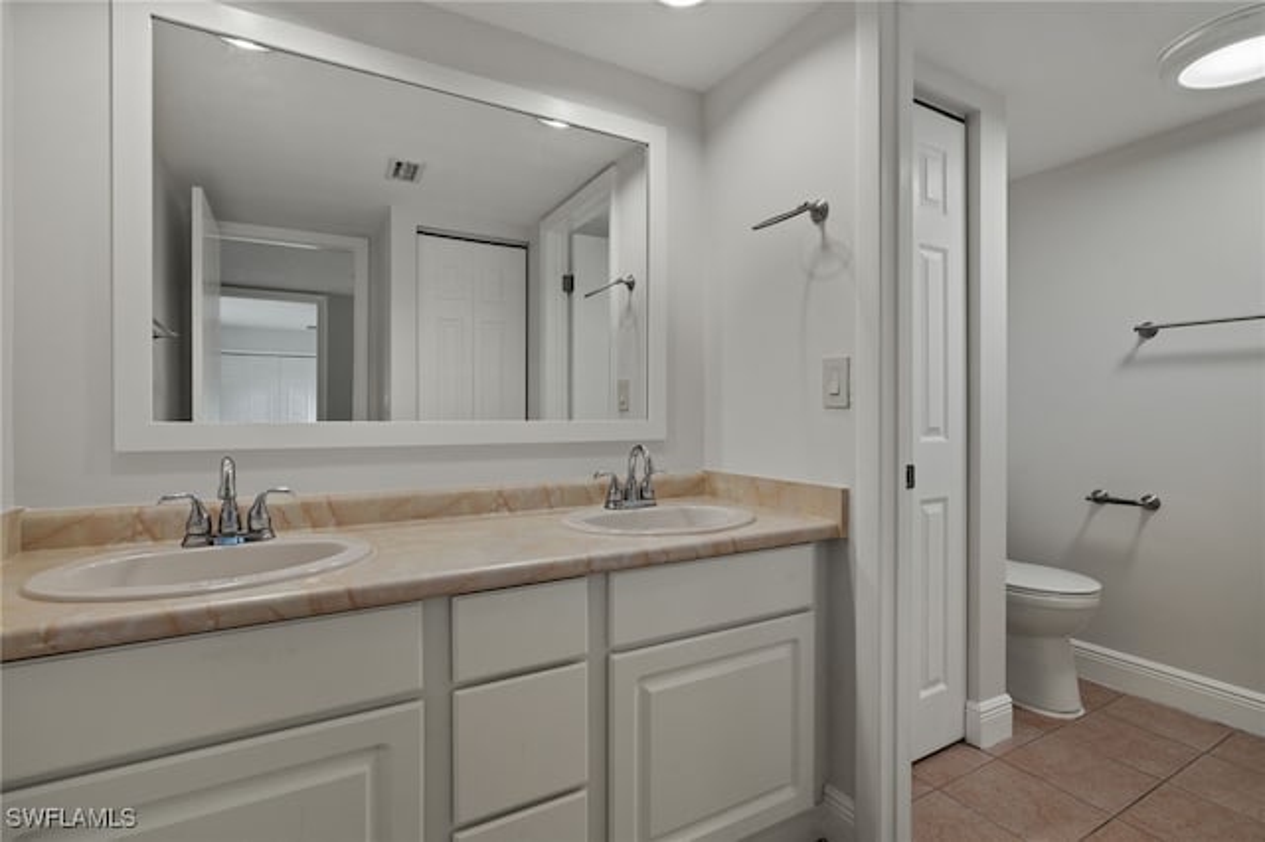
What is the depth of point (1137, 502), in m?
2.437
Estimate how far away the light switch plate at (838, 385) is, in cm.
159.0
